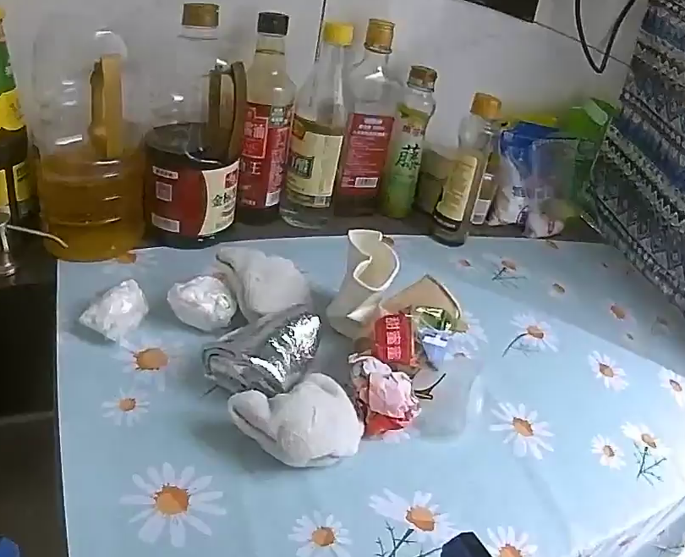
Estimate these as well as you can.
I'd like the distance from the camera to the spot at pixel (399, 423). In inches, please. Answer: 14.9
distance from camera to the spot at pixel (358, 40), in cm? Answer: 59.6
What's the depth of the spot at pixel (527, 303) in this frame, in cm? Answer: 61.4
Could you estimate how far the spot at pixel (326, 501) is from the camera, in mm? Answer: 335
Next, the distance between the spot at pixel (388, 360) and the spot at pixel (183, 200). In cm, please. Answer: 26.7
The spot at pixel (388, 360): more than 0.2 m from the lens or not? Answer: Yes
